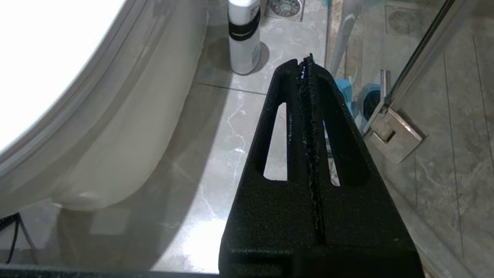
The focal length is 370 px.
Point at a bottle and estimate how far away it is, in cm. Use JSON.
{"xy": [244, 0], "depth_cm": 65.7}
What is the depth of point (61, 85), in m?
0.319
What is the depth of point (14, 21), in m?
0.353
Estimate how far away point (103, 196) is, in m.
0.626
